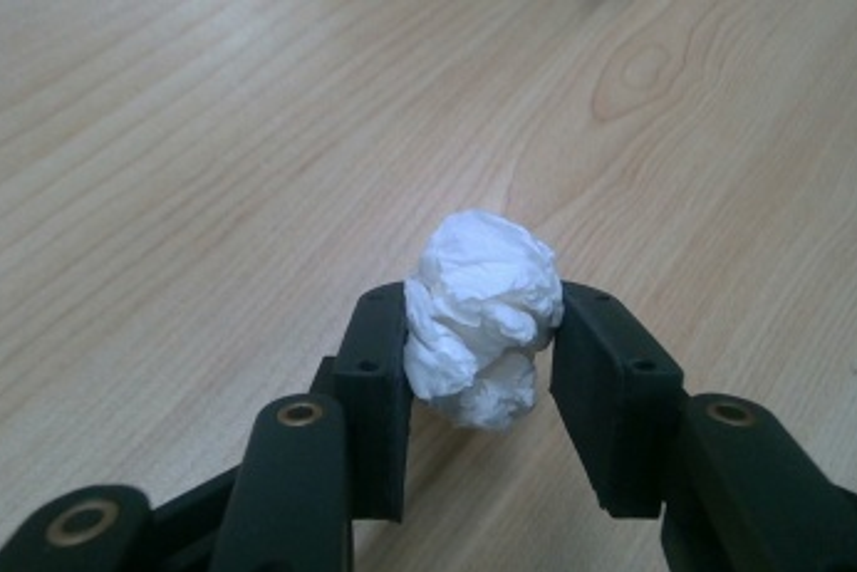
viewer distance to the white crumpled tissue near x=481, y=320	9 centimeters.
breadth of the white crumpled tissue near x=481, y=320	3 centimeters.
